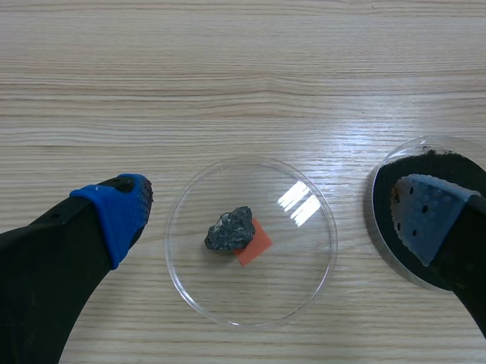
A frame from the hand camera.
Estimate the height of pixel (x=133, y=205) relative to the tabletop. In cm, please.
7.7
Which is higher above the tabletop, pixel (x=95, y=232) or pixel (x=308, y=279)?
pixel (x=95, y=232)
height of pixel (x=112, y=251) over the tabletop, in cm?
8.0
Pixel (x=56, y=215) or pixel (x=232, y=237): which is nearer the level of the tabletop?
pixel (x=232, y=237)
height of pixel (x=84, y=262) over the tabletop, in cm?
9.2
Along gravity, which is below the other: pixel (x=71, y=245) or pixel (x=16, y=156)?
pixel (x=16, y=156)
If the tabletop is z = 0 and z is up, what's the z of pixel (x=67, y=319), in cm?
9.3
